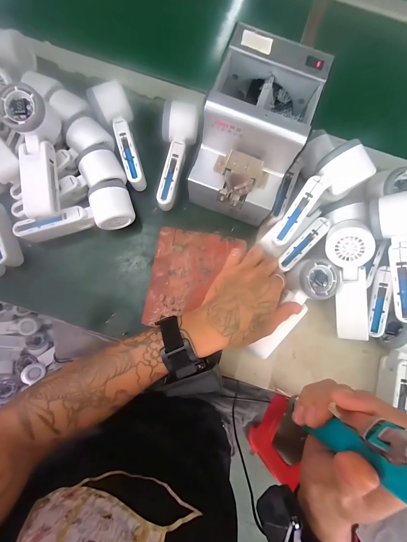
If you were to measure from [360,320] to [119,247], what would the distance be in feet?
1.211

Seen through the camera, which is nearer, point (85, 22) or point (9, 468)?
point (9, 468)

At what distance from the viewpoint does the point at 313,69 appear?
28.6cm

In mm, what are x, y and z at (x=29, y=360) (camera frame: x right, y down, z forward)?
(-526, 271, 747)

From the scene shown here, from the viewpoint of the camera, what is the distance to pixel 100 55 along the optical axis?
1.147 meters

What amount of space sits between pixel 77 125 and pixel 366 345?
54.0 centimetres

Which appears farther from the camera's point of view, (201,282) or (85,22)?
(85,22)

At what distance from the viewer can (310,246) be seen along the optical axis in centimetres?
36.3

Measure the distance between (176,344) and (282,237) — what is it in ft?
0.662

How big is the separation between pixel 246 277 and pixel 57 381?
0.793ft

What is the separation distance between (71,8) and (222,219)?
1238 mm

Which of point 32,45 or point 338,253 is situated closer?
point 338,253

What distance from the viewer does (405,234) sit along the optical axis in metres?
0.318

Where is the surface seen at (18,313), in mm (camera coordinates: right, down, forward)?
(-563, 131, 753)

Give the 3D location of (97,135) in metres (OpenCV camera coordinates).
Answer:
(-0.155, -0.197, 0.361)

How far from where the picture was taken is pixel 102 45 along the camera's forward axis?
1.121 m

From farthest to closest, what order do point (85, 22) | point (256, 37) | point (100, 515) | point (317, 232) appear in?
point (85, 22)
point (317, 232)
point (256, 37)
point (100, 515)

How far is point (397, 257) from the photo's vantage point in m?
0.318

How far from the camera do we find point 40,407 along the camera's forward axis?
25.1 centimetres

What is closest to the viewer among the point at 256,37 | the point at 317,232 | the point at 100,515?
the point at 100,515

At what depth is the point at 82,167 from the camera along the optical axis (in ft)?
1.180

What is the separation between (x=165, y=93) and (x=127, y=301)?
0.360m

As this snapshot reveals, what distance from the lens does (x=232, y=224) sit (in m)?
0.403
